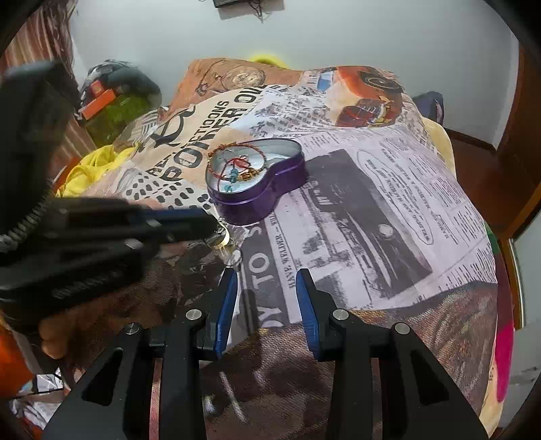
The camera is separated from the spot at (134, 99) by 122.8 cm.
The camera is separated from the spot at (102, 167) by 50.5 cm.
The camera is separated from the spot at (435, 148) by 26.0 cm.
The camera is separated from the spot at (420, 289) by 10.8 cm.
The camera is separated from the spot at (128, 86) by 110.4 cm.
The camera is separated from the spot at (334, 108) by 29.7 cm.
